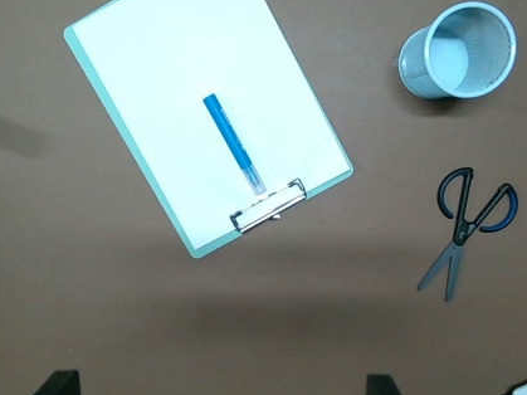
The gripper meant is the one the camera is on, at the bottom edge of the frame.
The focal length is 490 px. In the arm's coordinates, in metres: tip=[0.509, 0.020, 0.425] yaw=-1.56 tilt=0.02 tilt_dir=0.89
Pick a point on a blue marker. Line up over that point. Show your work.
Blue marker: pixel (210, 101)
Where the gripper would land: (251, 222)
Error right in the image ~ -0.045 m
Error up in the image ~ 0.142 m
Image right, in the arm's axes = (cos(yaw), sin(yaw)) = (cos(-1.56), sin(-1.56)) = (0.011, -1.000)
Image up, in the arm's axes = (-sin(yaw), cos(yaw)) = (1.000, 0.011)
Move = error right * image right + error up * image up = -0.045 * (0.011, -1.000) + 0.142 * (1.000, 0.011) = (0.142, 0.047) m
Goal = tip + move = (0.509, 0.020) + (0.142, 0.047) = (0.651, 0.067) m
Distance to move = sqrt(0.142**2 + 0.047**2) = 0.150 m
Lined up to begin with (within 0.02 m)? 0.150 >= 0.02, so no
